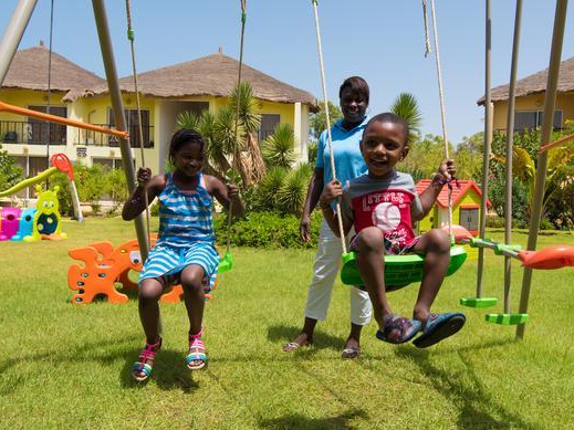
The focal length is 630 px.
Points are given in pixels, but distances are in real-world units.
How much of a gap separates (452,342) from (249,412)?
2.35 metres

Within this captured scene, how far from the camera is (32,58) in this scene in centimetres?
3381

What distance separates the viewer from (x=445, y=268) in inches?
132

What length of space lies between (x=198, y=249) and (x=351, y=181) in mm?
1238

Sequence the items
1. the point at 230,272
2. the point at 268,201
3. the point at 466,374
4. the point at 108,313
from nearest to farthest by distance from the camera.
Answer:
1. the point at 466,374
2. the point at 108,313
3. the point at 230,272
4. the point at 268,201

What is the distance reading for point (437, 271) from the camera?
3.33 m

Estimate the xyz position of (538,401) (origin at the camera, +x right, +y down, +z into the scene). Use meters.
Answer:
(1.61, 1.20, 3.96)

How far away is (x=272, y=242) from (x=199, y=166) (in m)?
8.14

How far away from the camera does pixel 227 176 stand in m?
15.8

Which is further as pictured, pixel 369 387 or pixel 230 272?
pixel 230 272

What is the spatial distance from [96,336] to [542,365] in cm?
369

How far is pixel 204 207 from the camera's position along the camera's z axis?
4.56 meters

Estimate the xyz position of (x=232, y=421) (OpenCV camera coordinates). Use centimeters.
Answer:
(-31, 120, 371)

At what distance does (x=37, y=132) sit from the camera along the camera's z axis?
31181mm

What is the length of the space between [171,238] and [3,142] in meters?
29.3

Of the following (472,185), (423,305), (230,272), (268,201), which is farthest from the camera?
(268,201)

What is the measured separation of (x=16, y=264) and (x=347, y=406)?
795 cm

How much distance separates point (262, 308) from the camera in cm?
677

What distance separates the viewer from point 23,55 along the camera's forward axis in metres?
33.7

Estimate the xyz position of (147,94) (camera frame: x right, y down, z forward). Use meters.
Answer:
(-5.77, -5.03, 27.02)

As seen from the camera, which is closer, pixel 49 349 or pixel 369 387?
pixel 369 387

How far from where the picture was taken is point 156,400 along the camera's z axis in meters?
4.07

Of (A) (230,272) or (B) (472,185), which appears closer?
(A) (230,272)
